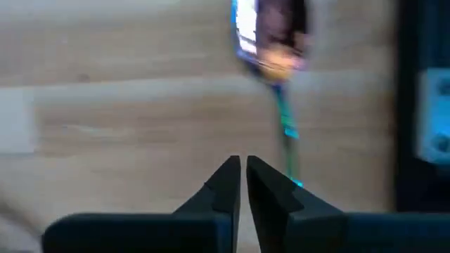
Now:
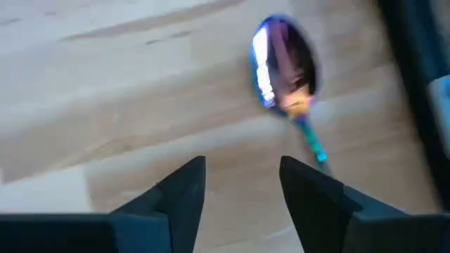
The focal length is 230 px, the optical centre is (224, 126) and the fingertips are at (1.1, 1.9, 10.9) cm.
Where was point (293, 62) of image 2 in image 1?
[284, 11]
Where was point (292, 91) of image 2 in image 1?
[275, 52]
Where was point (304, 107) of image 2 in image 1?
[285, 73]
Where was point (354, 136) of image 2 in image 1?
[329, 118]
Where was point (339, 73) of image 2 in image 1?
[334, 45]
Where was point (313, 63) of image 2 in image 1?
[306, 21]
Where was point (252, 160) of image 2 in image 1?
[216, 118]
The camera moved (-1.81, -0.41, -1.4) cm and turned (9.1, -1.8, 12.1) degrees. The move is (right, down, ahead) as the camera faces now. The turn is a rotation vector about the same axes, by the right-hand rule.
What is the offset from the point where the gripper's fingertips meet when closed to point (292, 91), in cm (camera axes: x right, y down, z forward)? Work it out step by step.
Match in image 1: (275, 52)
Lens distortion: small
Corrected for the turn = (275, 52) rotated by (-9.1, 1.8, -12.1) degrees = (268, 81)
Parallax in x = 268 − 292 = -24 px
Pixels from centre = 268 − 224 = 44 px
Depth = (focal length × move right − pixels from centre × move ahead) / parallax = (230 × (-1.81) − 44 × (-1.4)) / (-24) = (-416.3 − (-61.6)) / (-24) = -354.7 / (-24) = 14.8 cm
Right of the camera = (x − centre x) × depth / focal length = (292 − 224) × 14.8 / 230 = 4.4 cm
Down from the camera = (y − centre y) × depth / focal length = (91 − 126) × 14.8 / 230 = -2.3 cm
From the fingertips = (right, down, depth) − fingertips = (4.4, -2.3, 14.8) − (1.1, 1.9, 10.9) = (3.3, -4.2, 3.9) cm
Would closing now pinch that exact spot? no
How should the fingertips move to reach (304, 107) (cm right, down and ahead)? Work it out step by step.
Match in image 1: (285, 73)
Lens distortion: small
Corrected for the turn = (285, 73) rotated by (-9.1, 1.8, -12.1) degrees = (282, 98)
Parallax in x = 282 − 304 = -22 px
Pixels from centre = 282 − 224 = 58 px
Depth = (focal length × move right − pixels from centre × move ahead) / parallax = (230 × (-1.81) − 58 × (-1.4)) / (-22) = (-416.3 − (-81.2)) / (-22) = -335.1 / (-22) = 15.2 cm
Right of the camera = (x − centre x) × depth / focal length = (304 − 224) × 15.2 / 230 = 5.3 cm
Down from the camera = (y − centre y) × depth / focal length = (107 − 126) × 15.2 / 230 = -1.3 cm
From the fingertips = (right, down, depth) − fingertips = (5.3, -1.3, 15.2) − (1.1, 1.9, 10.9) = (4.2, -3.2, 4.3) cm
Would closing now pinch that exact spot? no
